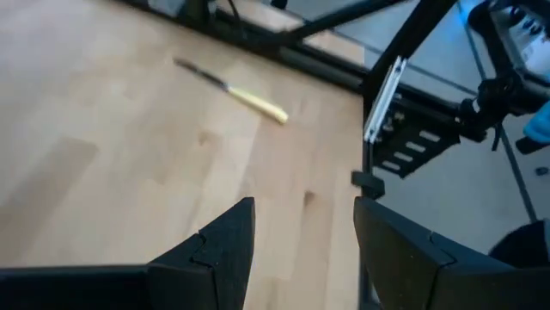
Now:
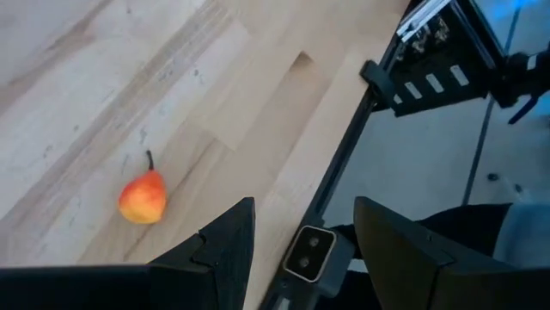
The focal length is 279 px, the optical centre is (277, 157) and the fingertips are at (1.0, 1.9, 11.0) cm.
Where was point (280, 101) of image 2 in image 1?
[307, 232]
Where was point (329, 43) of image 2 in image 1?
[321, 174]
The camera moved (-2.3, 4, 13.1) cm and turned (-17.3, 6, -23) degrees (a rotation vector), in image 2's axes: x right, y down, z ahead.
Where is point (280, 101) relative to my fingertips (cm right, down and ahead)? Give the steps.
Match in image 1: (307, 232)
Lens distortion: small
Without the rotation = (307, 232) rotated by (17.3, -6, 23) degrees = (264, 148)
Parallax in y = 148 − 101 = 47 px
Pixels from centre = 148 − 157 = -9 px
Depth = (focal length × move down − pixels from centre × move ahead) ÷ parallax = (279 × 4 − (-9) × 13.1) ÷ 47 = (1116 − (-117.9)) ÷ 47 = 1233.9 ÷ 47 = 26.3 cm
Right of the camera = (x − centre x) × depth ÷ focal length = (280 − 277) × 26.3 ÷ 279 = 0.3 cm
Down from the camera = (y − centre y) × depth ÷ focal length = (101 − 157) × 26.3 ÷ 279 = -5.3 cm
From the fingertips = (right, down, depth) − fingertips = (0.3, -5.3, 26.3) − (1.0, 1.9, 11.0) = (-0.7, -7.2, 15.3) cm
Would the fingertips close on that exact spot? no
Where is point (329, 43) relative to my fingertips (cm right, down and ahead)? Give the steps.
Match in image 1: (321, 174)
Lens distortion: small
Without the rotation = (321, 174) rotated by (17.3, -6, 23) degrees = (299, 101)
Parallax in y = 101 − 43 = 58 px
Pixels from centre = 101 − 157 = -56 px
Depth = (focal length × move down − pixels from centre × move ahead) ÷ parallax = (279 × 4 − (-56) × 13.1) ÷ 58 = (1116 − (-733.6)) ÷ 58 = 1849.6 ÷ 58 = 31.9 cm
Right of the camera = (x − centre x) × depth ÷ focal length = (329 − 277) × 31.9 ÷ 279 = 5.9 cm
Down from the camera = (y − centre y) × depth ÷ focal length = (43 − 157) × 31.9 ÷ 279 = -13.0 cm
From the fingertips = (right, down, depth) − fingertips = (5.9, -13.0, 31.9) − (1.0, 1.9, 11.0) = (4.9, -14.9, 20.9) cm
Would the fingertips close on that exact spot? no
